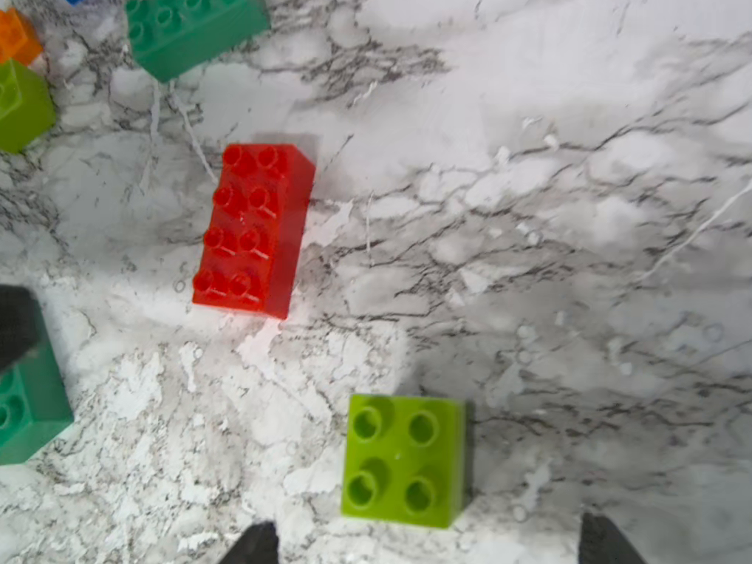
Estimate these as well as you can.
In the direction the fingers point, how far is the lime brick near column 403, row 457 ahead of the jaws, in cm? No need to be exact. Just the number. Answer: 4
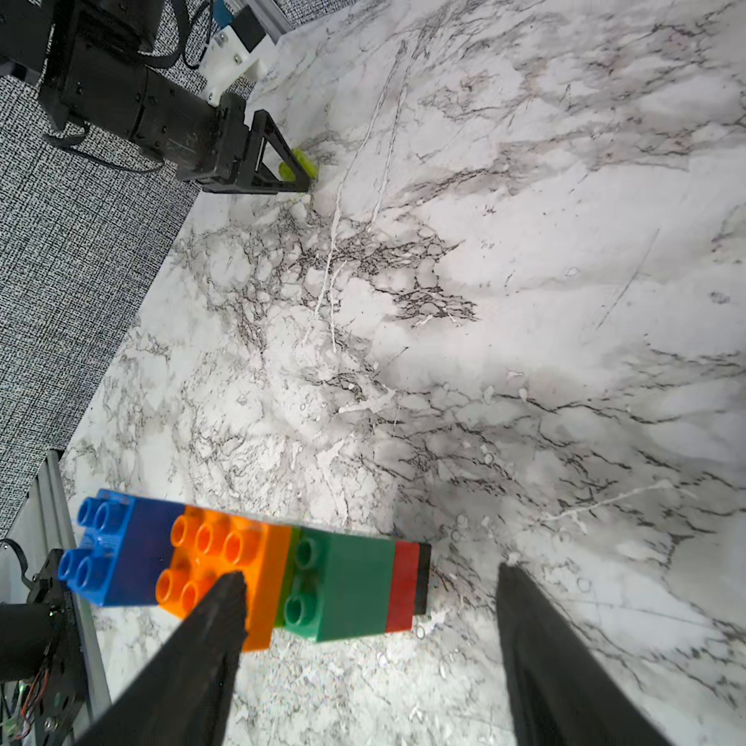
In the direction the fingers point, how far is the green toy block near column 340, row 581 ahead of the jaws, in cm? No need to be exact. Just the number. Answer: 4
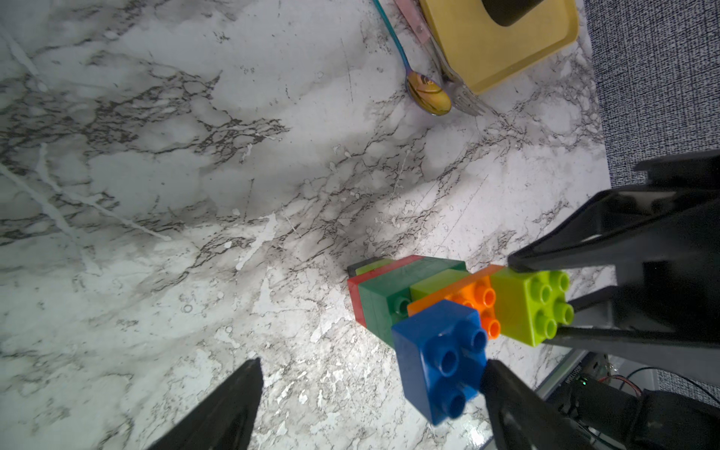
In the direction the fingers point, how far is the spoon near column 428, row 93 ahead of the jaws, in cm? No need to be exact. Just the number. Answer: 22
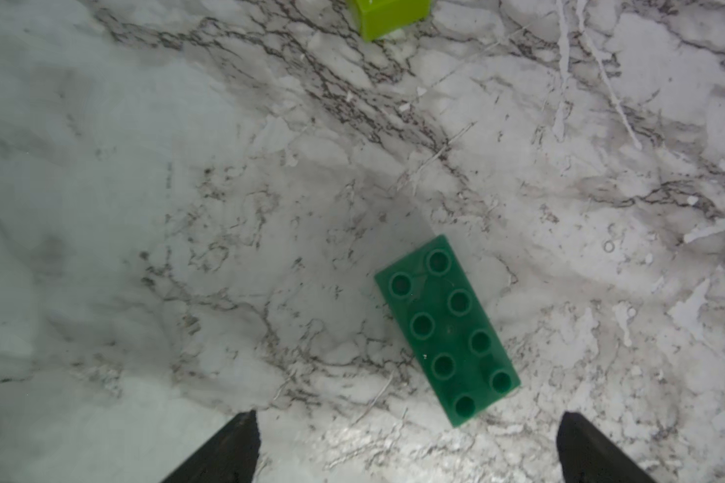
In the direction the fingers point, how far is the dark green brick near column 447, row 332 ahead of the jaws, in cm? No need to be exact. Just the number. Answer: 4
